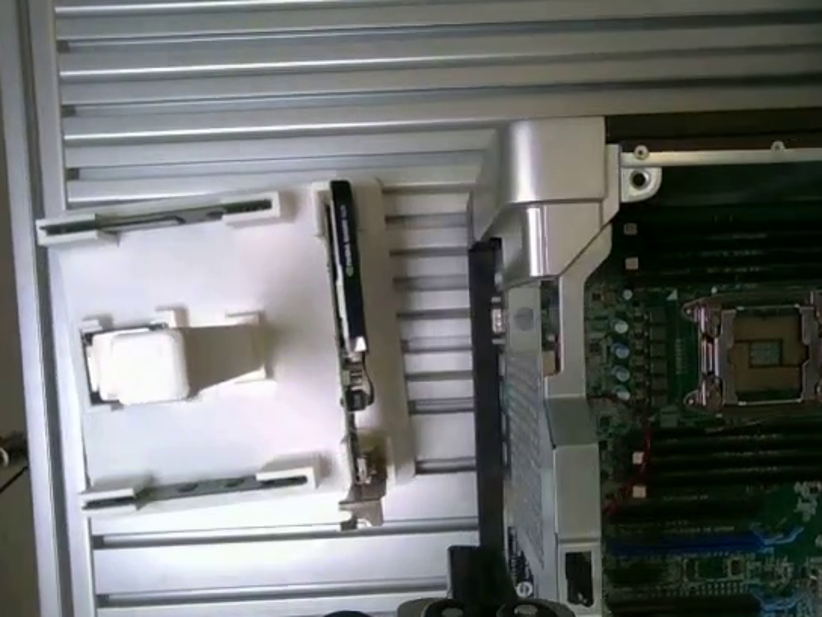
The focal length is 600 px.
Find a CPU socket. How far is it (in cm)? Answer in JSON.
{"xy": [766, 352], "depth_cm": 36.5}
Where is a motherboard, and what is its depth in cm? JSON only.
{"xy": [753, 326], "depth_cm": 36.4}
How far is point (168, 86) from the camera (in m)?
0.38
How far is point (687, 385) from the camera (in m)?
0.37
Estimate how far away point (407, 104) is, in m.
0.38
